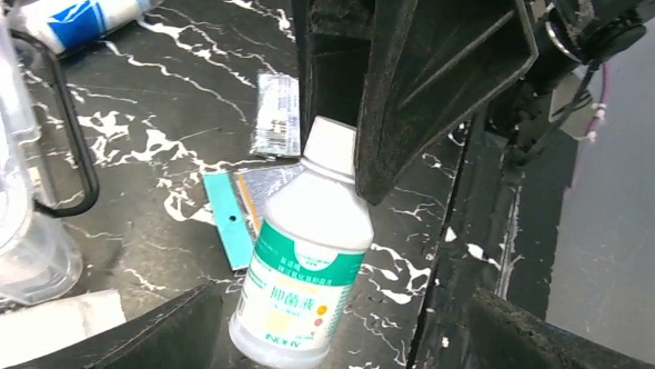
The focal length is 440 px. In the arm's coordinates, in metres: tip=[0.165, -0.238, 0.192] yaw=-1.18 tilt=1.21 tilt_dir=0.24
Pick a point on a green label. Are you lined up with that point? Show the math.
Green label: pixel (306, 262)
Spot straight below the gripper: (321, 309)
Error right in the image ≈ -0.010 m
Error up in the image ≈ 0.016 m
Image right, in the arm's axes = (cos(yaw), sin(yaw)) = (cos(-1.18), sin(-1.18)) = (0.381, -0.925)
Image up, in the arm's axes = (-sin(yaw), cos(yaw)) = (0.925, 0.381)
Move = error right × image right + error up × image up = -0.010 × (0.381, -0.925) + 0.016 × (0.925, 0.381) = (0.011, 0.015) m
Target = tip + move = (0.165, -0.238) + (0.011, 0.015) = (0.176, -0.223) m
Distance to move = √(0.011² + 0.015²) = 0.019 m
Lined up (within 0.02 m)? 0.019 < 0.02, so yes
